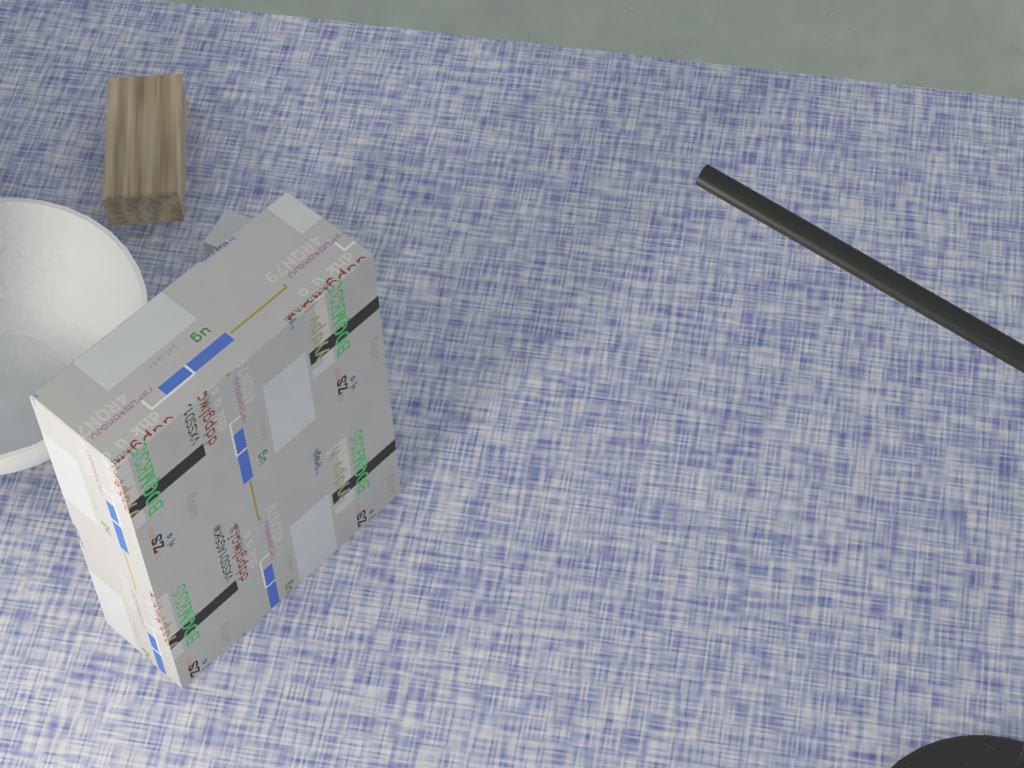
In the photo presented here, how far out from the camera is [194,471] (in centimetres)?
106.0

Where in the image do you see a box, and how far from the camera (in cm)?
(227, 436), 106.5 cm

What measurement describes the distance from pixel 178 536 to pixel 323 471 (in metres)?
0.10

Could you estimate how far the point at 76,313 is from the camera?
4.293 feet

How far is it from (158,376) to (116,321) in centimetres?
26.6

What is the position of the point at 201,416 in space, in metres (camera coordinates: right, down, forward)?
(-0.144, 0.015, 1.037)

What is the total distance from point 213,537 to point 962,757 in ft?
1.29

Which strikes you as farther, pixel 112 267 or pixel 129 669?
pixel 112 267

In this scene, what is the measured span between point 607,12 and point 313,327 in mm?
754

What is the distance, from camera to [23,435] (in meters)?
1.27

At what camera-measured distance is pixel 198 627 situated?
115.1 cm

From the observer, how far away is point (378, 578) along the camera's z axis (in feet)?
3.98

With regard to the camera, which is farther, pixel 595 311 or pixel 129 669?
pixel 595 311

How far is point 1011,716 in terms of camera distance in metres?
1.16

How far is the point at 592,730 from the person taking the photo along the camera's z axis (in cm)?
115.7

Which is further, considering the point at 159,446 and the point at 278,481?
the point at 278,481

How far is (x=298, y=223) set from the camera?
1.09 metres

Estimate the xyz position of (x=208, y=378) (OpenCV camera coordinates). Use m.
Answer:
(-0.140, -0.003, 1.033)
